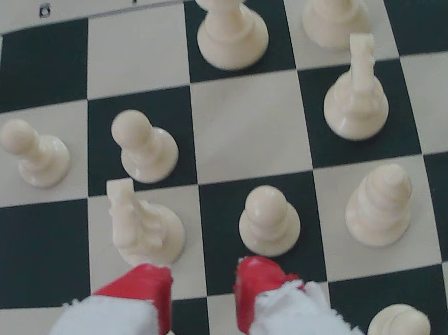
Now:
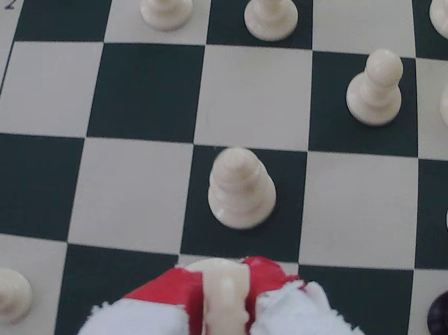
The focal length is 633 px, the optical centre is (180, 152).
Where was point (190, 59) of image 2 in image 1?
[74, 215]
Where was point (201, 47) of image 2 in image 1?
[83, 201]
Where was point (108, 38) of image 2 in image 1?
out of view
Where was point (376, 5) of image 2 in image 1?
[262, 117]
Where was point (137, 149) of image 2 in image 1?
[39, 317]
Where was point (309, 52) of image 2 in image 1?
[194, 187]
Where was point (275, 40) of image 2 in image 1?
[157, 180]
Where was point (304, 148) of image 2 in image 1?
[203, 294]
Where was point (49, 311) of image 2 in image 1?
out of view
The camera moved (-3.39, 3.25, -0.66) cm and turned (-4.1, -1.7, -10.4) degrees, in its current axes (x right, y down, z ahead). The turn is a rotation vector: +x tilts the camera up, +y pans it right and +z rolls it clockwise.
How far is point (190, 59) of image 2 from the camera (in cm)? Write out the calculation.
In image 1: (74, 215)
Lens distortion: small
With the camera's turn undone = (74, 215) rotated by (4.1, 1.7, 10.4) degrees = (88, 151)
Shift in x = 88 - 190 = -102 px
Pixels from centre = 88 - 180 = -92 px
Depth = (focal length · move right - pixels from centre · move ahead) / shift = (633 · (-3.39) - (-92) · (-0.66)) / (-102) = (-2145.87 - 60.72) / (-102) = -2206.59 / (-102) = 21.6 cm
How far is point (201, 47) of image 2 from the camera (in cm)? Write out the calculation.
In image 1: (83, 201)
Lens distortion: small
With the camera's turn undone = (83, 201) rotated by (4.1, 1.7, 10.4) degrees = (99, 139)
Shift in x = 99 - 201 = -102 px
Pixels from centre = 99 - 180 = -81 px
Depth = (focal length · move right - pixels from centre · move ahead) / shift = (633 · (-3.39) - (-81) · (-0.66)) / (-102) = (-2145.87 - 53.46) / (-102) = -2199.33 / (-102) = 21.6 cm
